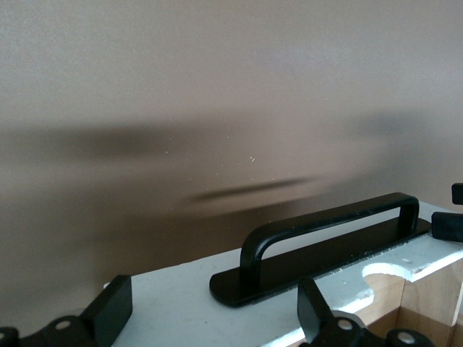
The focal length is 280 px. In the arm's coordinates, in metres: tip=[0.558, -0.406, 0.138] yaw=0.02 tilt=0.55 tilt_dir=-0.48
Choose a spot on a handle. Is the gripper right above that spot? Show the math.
Handle: at (280, 230)
Spot straight below the gripper: (216, 282)
Offset right in the image: about 0.042 m
Offset up in the image: about 0.023 m
Image right, in the arm's axes = (cos(yaw), sin(yaw)) = (cos(0.02), sin(0.02)) = (1.000, 0.020)
Image up, in the arm's axes = (-sin(yaw), cos(yaw)) = (-0.020, 1.000)
Move = offset right * image right + offset up * image up = 0.042 * (1.000, 0.020) + 0.023 * (-0.020, 1.000) = (0.042, 0.024) m
New position = tip + move = (0.558, -0.406) + (0.042, 0.024) = (0.600, -0.382) m
Length of the move = sqrt(0.042^2 + 0.024^2) = 0.048 m
Lined up (within 0.02 m)? 0.048 >= 0.02, so no
